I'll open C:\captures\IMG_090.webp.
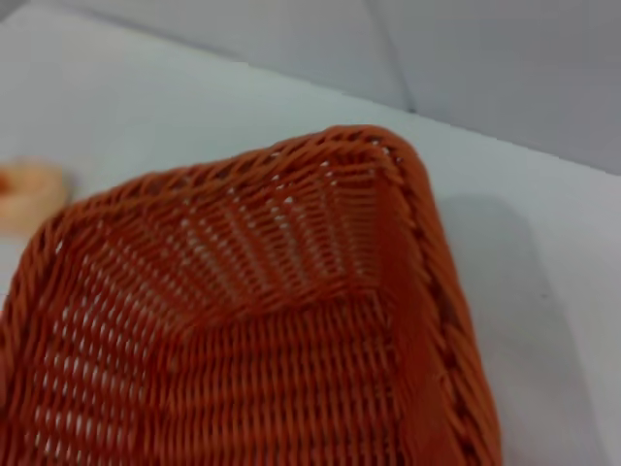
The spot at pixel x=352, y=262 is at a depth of 12 inches.
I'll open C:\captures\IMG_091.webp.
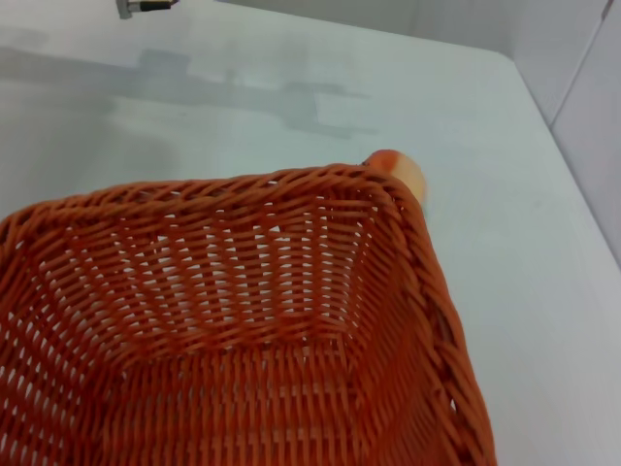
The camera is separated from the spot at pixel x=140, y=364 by 14 inches.
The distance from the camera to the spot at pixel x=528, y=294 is 18 inches.
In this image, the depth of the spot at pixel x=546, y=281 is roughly 18 inches.
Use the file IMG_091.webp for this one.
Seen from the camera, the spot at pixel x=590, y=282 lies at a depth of 18 inches.
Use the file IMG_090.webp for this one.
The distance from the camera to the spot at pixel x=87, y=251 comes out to 12 inches.
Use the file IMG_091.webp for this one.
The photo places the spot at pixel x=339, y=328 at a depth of 15 inches.
